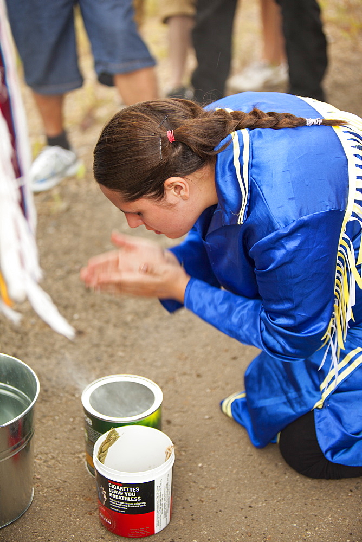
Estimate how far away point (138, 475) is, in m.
2.35
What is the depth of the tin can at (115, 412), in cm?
250.3
